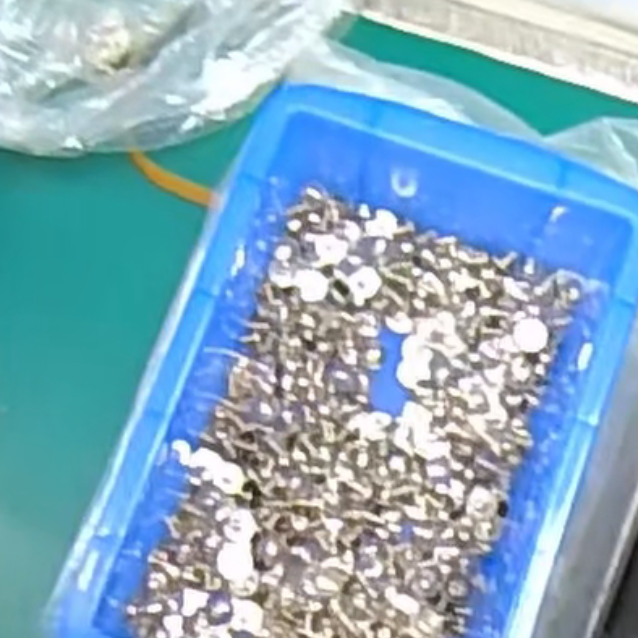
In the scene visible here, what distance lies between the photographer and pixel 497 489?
297 millimetres

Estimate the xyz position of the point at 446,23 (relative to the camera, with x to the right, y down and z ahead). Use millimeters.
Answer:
(37, -87, 351)

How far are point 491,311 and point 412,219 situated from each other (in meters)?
0.033

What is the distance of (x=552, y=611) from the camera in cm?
29.0

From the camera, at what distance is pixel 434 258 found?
315mm

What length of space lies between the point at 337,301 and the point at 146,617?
0.097 m

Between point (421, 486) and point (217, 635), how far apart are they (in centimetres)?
6.5

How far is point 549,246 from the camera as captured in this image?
0.312m

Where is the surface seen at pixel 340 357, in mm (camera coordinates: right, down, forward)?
(6, 10, 310)

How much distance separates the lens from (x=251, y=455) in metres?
0.295

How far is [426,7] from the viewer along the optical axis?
1.155ft

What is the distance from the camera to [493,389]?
307mm

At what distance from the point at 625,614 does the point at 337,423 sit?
85 mm

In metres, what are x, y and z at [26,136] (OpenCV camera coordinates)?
(-0.076, -0.047, 0.306)

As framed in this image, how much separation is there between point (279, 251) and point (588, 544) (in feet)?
0.360

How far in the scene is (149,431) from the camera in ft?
0.858

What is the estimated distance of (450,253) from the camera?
315 millimetres

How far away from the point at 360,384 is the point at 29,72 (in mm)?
117
